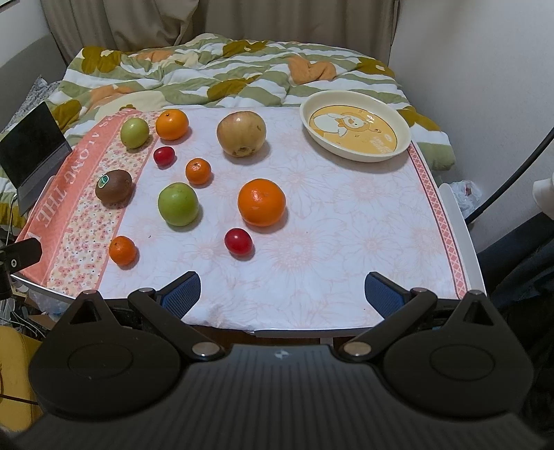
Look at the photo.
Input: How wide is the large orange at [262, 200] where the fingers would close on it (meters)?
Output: About 0.056 meters.
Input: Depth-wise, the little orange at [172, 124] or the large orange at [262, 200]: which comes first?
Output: I'd say the large orange.
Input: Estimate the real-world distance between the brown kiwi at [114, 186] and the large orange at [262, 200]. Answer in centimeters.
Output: About 21.4 centimeters.
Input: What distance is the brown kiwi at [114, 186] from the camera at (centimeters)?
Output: 30.9 centimeters or so.
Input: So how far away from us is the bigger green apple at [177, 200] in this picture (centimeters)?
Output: The bigger green apple at [177, 200] sits about 29.1 centimeters away.
